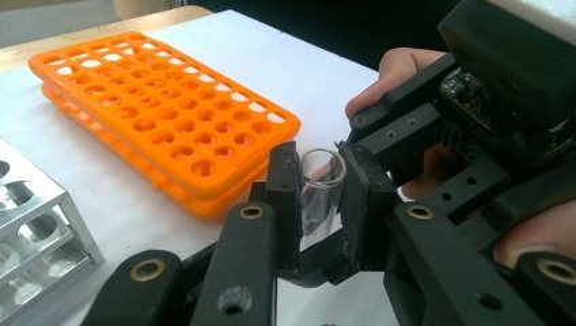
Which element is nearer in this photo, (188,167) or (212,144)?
(188,167)

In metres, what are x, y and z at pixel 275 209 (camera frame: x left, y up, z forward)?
(0.003, -0.013, 0.081)

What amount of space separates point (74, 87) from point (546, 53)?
1.025ft

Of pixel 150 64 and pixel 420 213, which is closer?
pixel 420 213

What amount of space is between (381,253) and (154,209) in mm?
205

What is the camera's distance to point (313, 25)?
1.139 meters

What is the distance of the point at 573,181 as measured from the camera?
9.1cm

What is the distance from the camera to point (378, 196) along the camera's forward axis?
0.255 feet

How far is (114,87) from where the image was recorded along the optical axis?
264 millimetres

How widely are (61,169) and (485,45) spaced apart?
30.6 centimetres

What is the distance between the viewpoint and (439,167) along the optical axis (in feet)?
0.506

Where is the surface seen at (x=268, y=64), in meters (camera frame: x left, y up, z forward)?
(0.029, 0.148, 0.441)

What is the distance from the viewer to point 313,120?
1.181 feet

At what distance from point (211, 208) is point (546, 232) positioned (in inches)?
7.49

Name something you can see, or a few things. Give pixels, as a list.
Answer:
- clear glass test tube (319,194)

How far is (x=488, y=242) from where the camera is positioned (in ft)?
0.305

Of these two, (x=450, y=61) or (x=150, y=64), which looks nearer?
(x=450, y=61)

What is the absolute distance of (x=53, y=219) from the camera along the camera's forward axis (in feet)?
0.545
